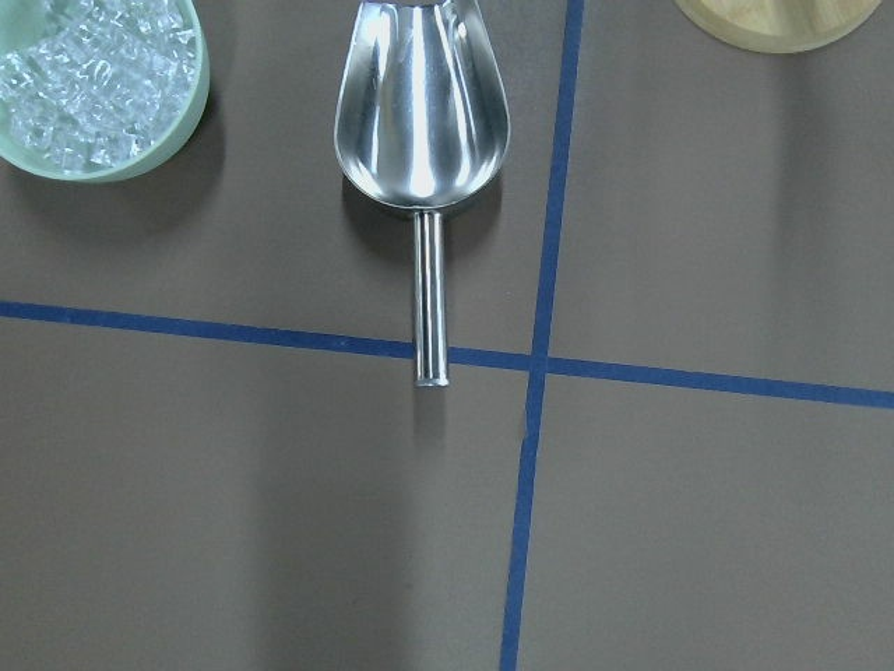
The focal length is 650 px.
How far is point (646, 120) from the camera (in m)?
0.394
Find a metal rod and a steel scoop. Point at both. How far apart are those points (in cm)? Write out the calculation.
Metal rod: pixel (429, 322), depth ≈ 33.7 cm
Steel scoop: pixel (423, 112), depth ≈ 37.5 cm
Difference in the image plane ≈ 12.2 cm
Depth difference = 37.5 − 33.7 = 3.8 cm
Straight-line distance = √(difference in the image plane² + depth difference²) = √(12.2² + 3.8²) = 12.8 cm
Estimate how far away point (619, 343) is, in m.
0.387
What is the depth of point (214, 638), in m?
0.382
